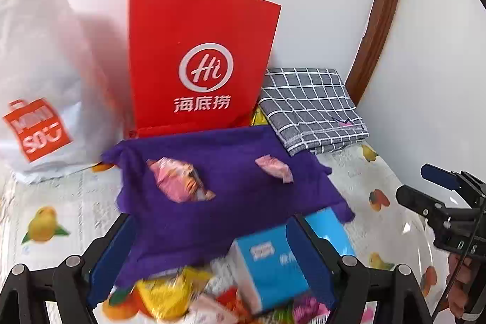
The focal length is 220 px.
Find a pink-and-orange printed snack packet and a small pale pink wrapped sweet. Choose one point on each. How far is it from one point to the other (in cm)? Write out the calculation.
Pink-and-orange printed snack packet: pixel (180, 180), depth ≈ 28.4 cm
Small pale pink wrapped sweet: pixel (273, 168), depth ≈ 36.2 cm
Difference across the image ≈ 14.9 cm
Depth difference = 36.2 - 28.4 = 7.8 cm
Straight-line distance = √(difference across the image² + depth difference²) = √(14.9² + 7.8²) = 16.8 cm
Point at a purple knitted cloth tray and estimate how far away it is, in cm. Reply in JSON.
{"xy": [233, 195], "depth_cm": 33.5}
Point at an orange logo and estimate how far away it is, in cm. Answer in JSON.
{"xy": [38, 131], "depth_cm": 23.4}
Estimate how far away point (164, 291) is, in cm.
18.8
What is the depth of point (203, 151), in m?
0.390
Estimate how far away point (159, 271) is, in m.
0.223
